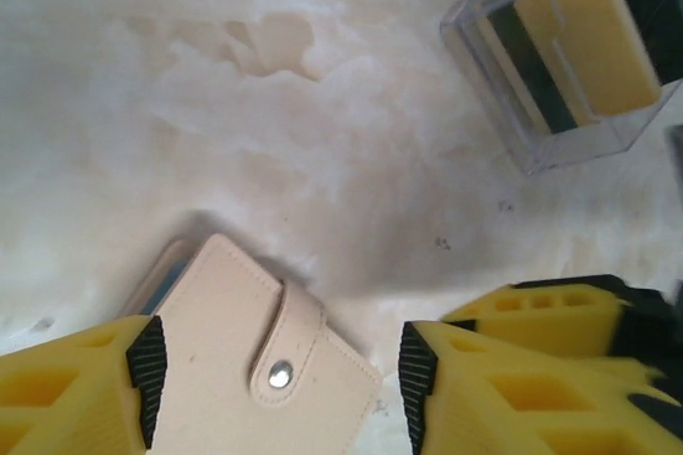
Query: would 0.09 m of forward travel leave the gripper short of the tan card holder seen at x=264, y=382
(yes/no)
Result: no
